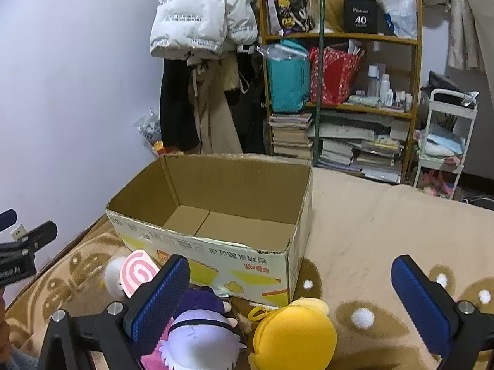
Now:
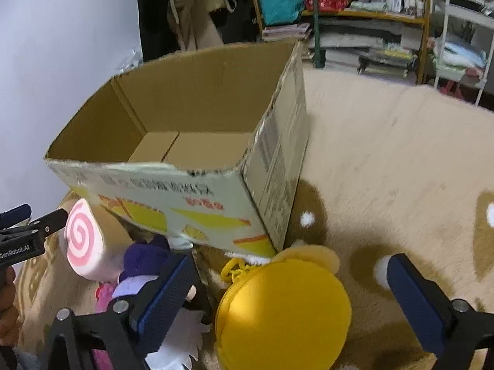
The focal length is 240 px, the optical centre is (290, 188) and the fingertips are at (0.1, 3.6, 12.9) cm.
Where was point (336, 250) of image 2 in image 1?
[327, 303]
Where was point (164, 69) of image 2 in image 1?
[210, 164]
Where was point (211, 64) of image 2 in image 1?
[248, 169]
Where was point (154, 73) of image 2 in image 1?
[200, 164]
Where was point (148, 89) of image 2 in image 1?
[192, 175]
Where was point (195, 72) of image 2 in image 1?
[234, 172]
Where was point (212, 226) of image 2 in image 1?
[253, 283]
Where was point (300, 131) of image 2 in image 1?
[307, 224]
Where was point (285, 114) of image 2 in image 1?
[304, 218]
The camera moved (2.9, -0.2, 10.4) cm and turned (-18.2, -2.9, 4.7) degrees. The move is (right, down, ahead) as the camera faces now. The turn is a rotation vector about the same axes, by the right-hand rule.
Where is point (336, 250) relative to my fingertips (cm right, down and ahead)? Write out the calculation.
Same point in image 1: (327, 303)
Lens distortion: too large to triangulate
Depth ≈ 18.0 cm
Right of the camera ≈ 3.6 cm
Down from the camera ≈ 4.9 cm
From the fingertips = (right, down, depth) - fingertips = (3.6, 4.9, 18.0) - (0.1, 3.6, 12.9) = (3.5, 1.3, 5.1) cm
Between the fingers? no
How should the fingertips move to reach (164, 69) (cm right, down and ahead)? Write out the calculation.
Same point in image 1: (210, 164)
Lens distortion: too large to triangulate
Depth ≈ 20.8 cm
Right of the camera ≈ -13.5 cm
Down from the camera ≈ -12.8 cm
From the fingertips = (right, down, depth) - fingertips = (-13.5, -12.8, 20.8) - (0.1, 3.6, 12.9) = (-13.6, -16.4, 7.9) cm
Between the fingers? no
